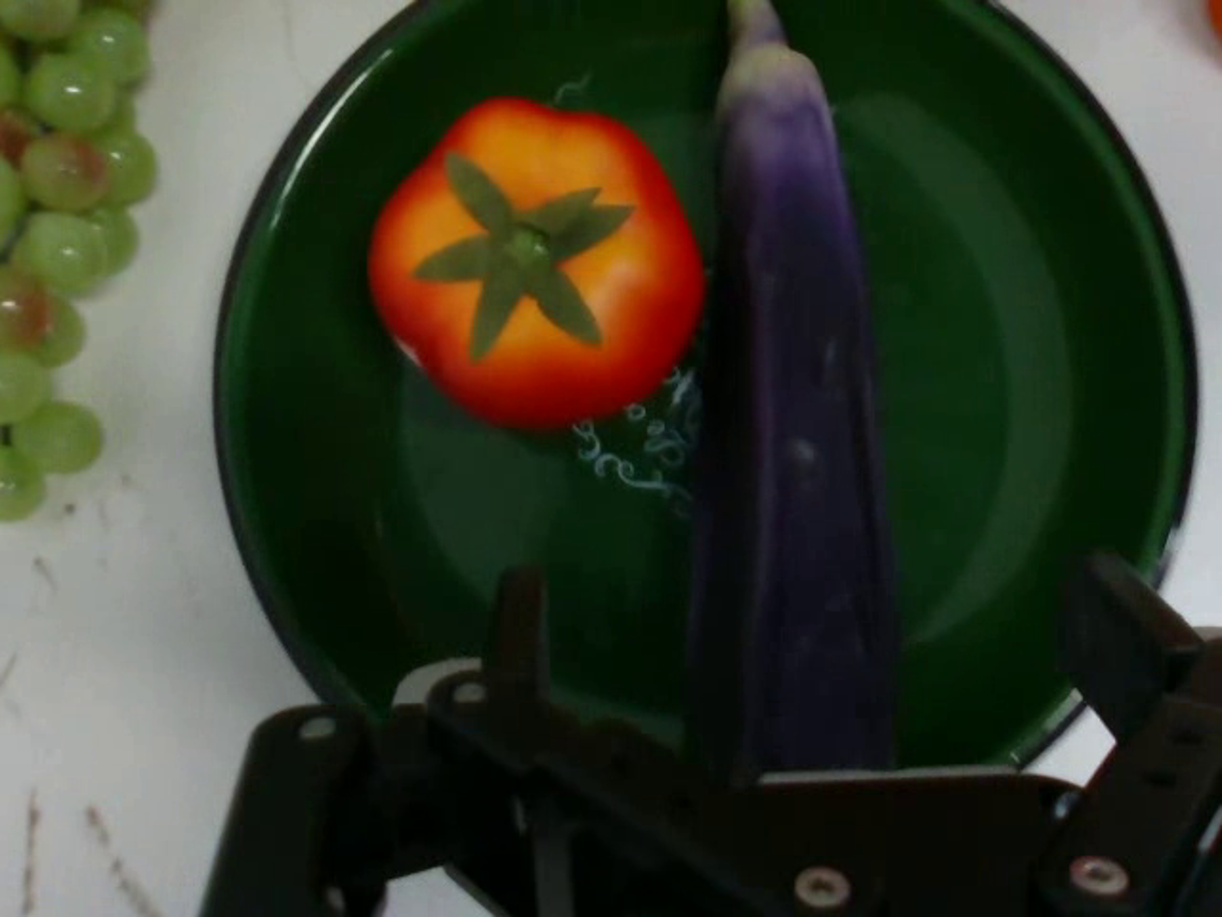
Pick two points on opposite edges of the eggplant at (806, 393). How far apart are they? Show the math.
Physical size ≈ 4.0 cm
Edges: (705, 391), (875, 396)
Apparent size = √((875 − 705)² + (396 − 391)²) = 170 px
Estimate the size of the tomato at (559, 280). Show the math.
Physical size ≈ 7.0 cm
Edges: (426, 161), (665, 375)
Apparent size = √((665 − 426)² + (375 − 161)²) = 321 px
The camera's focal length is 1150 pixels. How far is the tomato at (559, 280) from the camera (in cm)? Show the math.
Depth = focal length × physical size / apparent size = 1150 × 7.0 / 321 = 25.1 cm
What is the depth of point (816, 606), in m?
0.235
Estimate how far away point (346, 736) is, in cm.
12.8
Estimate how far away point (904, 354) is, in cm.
27.7
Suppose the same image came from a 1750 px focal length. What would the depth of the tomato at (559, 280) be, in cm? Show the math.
Depth = focal length × physical size / apparent size = 1750 × 7.0 / 321 = 38.2 cm
